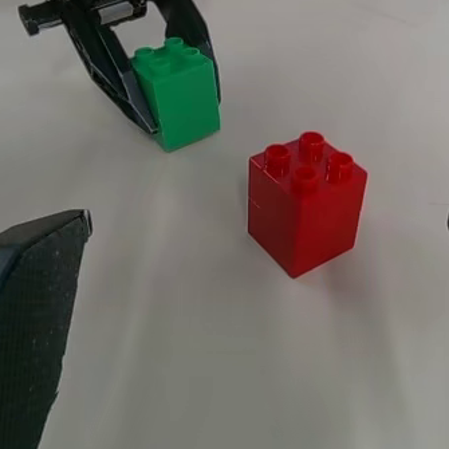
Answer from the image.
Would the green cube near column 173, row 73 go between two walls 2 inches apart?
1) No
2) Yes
2) Yes

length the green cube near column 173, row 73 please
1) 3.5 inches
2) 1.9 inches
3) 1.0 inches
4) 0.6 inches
2) 1.9 inches

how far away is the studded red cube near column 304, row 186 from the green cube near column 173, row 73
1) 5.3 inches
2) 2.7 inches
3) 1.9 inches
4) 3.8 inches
4) 3.8 inches

